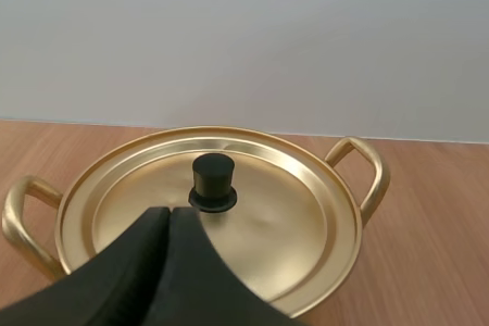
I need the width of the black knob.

Maybe 0.02 m.

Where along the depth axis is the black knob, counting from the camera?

The black knob sits about 0.22 m away.

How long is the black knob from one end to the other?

Looks like 0.03 m.

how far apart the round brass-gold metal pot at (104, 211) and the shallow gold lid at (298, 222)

Around 0.11 m, point to point.

